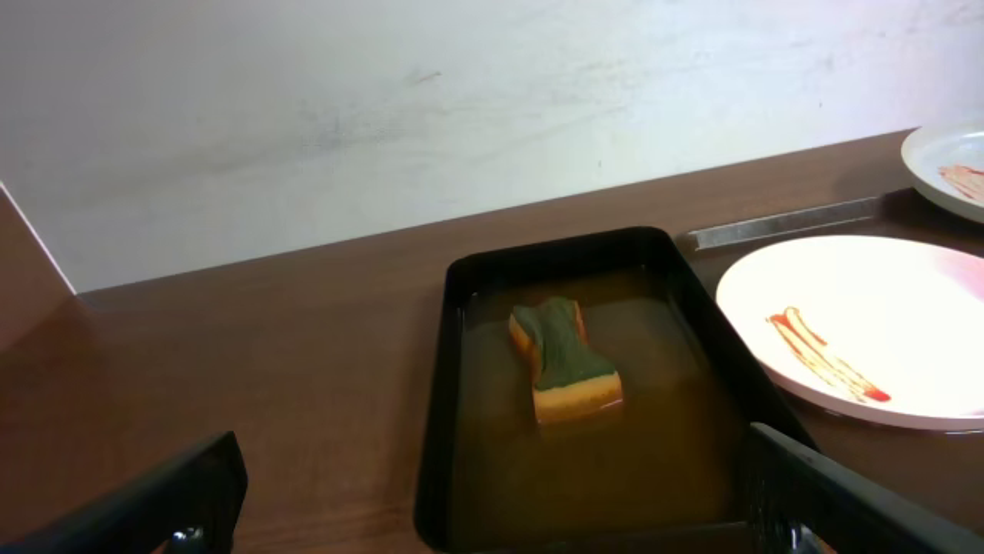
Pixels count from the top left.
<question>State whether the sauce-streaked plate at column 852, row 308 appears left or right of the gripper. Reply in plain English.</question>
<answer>The lateral correction needed for the sauce-streaked plate at column 852, row 308 is to the right.</answer>
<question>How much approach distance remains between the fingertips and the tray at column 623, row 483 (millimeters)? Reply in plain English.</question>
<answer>The tray at column 623, row 483 lies ahead of the gripper tips, along the gripper axis, by 124 mm.</answer>
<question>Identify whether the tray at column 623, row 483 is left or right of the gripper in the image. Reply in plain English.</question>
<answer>To line up with the tray at column 623, row 483, the gripper must shift right.</answer>
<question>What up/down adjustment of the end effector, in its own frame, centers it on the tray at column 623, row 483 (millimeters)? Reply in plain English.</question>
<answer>For the arm to point straight at the tray at column 623, row 483, its up/down shift in the gripper frame is 148 mm down.</answer>
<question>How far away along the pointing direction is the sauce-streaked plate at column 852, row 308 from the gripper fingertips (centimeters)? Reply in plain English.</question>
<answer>In the gripper's forward direction, the gap from the tips to the sauce-streaked plate at column 852, row 308 measures 23.4 cm.</answer>
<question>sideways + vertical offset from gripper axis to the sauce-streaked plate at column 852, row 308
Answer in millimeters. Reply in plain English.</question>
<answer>To line the gripper up with the sauce-streaked plate at column 852, row 308 in its own frame, it should move 254 mm right and 101 mm down.</answer>
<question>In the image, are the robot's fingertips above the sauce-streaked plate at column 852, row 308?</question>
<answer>No.</answer>
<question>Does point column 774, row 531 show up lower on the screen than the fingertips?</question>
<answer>Yes.</answer>
